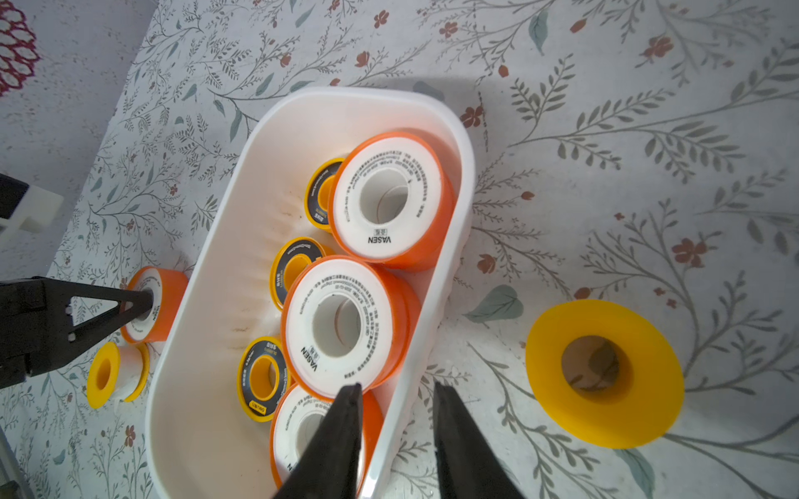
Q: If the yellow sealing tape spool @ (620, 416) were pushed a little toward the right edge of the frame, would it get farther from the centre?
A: Yes.
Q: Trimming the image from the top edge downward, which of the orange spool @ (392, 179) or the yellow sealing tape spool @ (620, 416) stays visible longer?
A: The yellow sealing tape spool.
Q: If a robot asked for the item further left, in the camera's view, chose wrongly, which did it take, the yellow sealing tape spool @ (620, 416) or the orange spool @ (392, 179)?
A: The yellow sealing tape spool.
